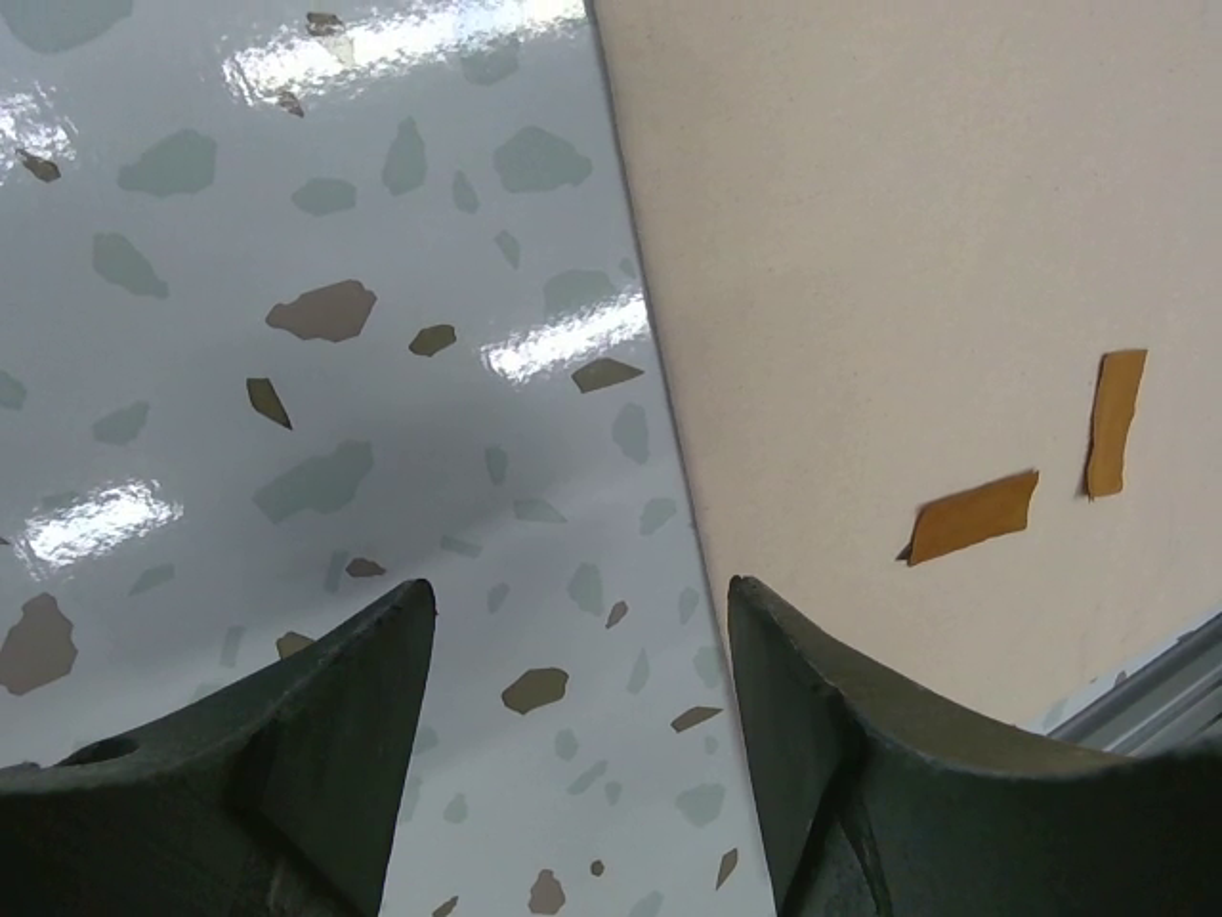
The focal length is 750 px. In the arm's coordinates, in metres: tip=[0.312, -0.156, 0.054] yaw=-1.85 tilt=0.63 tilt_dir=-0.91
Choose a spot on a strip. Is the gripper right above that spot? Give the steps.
Strip: at (961, 520)
Going straight down, the gripper lands at: (520, 509)
Error right in the picture ≈ 0.155 m
Error up in the picture ≈ -0.029 m
Picture right, in the arm's axes = (cos(yaw), sin(yaw)) = (cos(-1.85), sin(-1.85)) = (-0.276, -0.961)
Picture up, in the arm's axes = (-sin(yaw), cos(yaw)) = (0.961, -0.276)
Move = error right × picture right + error up × picture up = 0.155 × (-0.276, -0.961) + (-0.029) × (0.961, -0.276) = (-0.071, -0.141) m
Goal = tip + move = (0.312, -0.156) + (-0.071, -0.141) = (0.241, -0.297) m
Length of the move = √((-0.071)² + (-0.141)²) = 0.158 m
Lined up (within 0.02 m)? 0.158 ≥ 0.02, so no
